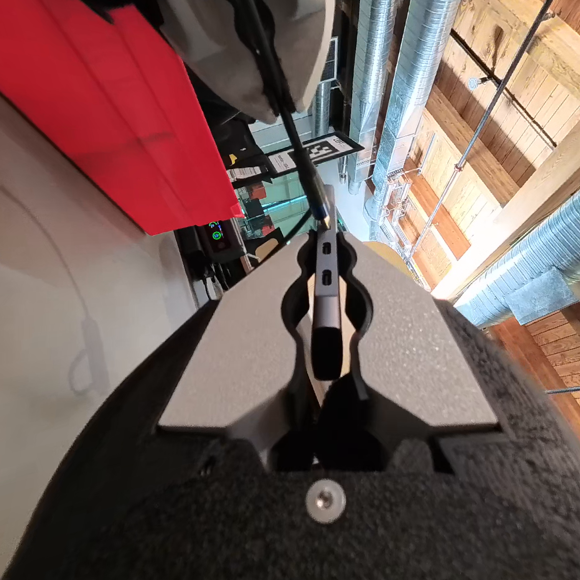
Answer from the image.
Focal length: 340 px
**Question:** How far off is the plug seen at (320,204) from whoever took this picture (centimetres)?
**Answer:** I'd say 12.2 cm.

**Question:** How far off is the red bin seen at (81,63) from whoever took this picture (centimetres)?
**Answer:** I'd say 20.0 cm.

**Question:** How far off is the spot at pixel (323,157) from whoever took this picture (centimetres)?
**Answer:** I'd say 106.2 cm.

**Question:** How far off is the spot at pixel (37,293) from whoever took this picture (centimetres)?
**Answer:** I'd say 17.9 cm.

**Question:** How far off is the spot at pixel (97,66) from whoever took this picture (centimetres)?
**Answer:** I'd say 20.3 cm.

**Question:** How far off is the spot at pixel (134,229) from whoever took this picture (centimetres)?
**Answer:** I'd say 35.2 cm.

